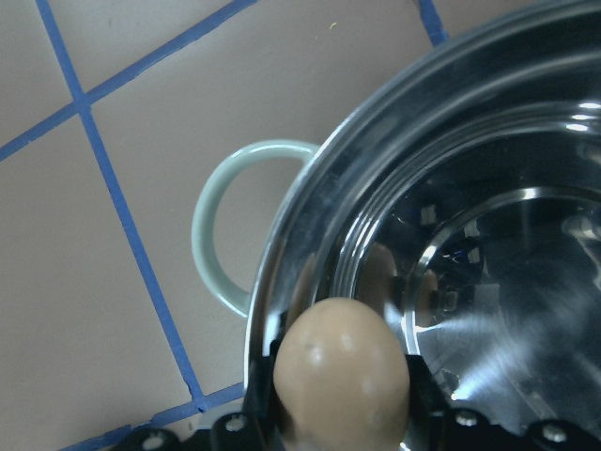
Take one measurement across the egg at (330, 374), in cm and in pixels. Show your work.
Actual span ≈ 4.0 cm
Opposite edges: (273, 374), (408, 374)
Apparent span = 408 - 273 = 135 px
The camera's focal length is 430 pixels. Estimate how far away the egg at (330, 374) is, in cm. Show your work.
Depth = focal length · actual span / apparent span = 430 · 4.0 / 135 = 12.7 cm
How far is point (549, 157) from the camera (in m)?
0.189
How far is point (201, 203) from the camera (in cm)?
17.1
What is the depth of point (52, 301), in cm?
33.3
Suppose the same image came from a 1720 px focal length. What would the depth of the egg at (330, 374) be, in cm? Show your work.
Depth = focal length · actual span / apparent span = 1720 · 4.0 / 135 = 51.0 cm
